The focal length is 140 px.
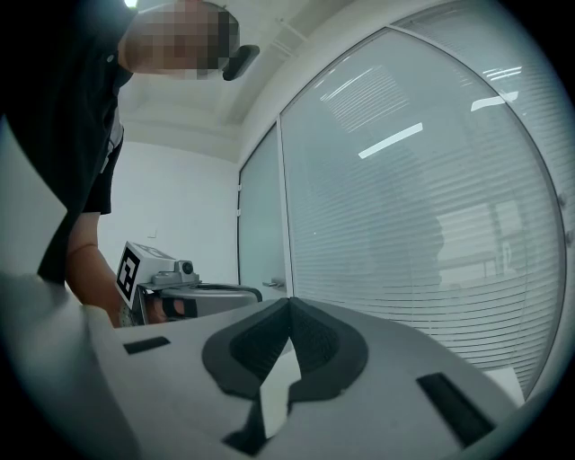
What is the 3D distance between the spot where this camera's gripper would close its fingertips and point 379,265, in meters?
0.438

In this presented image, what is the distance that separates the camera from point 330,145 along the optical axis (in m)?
0.576

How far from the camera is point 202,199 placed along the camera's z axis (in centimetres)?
136.9

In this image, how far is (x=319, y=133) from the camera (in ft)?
2.074

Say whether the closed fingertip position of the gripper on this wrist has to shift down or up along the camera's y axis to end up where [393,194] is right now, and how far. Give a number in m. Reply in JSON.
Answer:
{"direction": "up", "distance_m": 0.170}

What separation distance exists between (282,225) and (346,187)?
1.371ft

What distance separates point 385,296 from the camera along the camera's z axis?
373 millimetres

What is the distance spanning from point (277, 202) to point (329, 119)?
59.1 centimetres

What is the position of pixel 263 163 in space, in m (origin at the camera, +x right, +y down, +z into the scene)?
(-0.230, -0.599, 1.149)

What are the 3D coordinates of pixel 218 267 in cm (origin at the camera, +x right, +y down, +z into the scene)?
(-75.7, 40.3, 133.8)

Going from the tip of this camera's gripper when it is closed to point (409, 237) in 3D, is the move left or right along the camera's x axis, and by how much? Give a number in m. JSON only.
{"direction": "right", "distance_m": 0.376}

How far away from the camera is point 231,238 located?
1484 mm

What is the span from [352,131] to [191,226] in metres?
1.559

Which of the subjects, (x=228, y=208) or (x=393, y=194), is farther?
(x=228, y=208)

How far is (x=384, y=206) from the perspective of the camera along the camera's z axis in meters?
0.399

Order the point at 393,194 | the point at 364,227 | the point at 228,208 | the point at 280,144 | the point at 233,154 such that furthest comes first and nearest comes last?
the point at 233,154
the point at 228,208
the point at 280,144
the point at 364,227
the point at 393,194

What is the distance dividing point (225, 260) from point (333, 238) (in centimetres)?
125.8

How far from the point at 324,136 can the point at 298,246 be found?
59.4 centimetres

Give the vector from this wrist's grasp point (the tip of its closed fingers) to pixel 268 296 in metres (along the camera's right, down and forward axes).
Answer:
(-0.147, 0.433, 0.826)

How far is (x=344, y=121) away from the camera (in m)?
0.509

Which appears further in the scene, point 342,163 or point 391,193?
point 342,163

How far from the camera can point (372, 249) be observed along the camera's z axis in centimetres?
42.8

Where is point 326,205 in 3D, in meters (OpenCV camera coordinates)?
(0.168, -0.111, 0.590)

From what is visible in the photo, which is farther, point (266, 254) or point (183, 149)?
point (183, 149)

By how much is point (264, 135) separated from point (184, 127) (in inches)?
56.44

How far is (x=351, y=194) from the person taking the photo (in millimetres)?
497

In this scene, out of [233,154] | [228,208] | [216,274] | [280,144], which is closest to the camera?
[280,144]
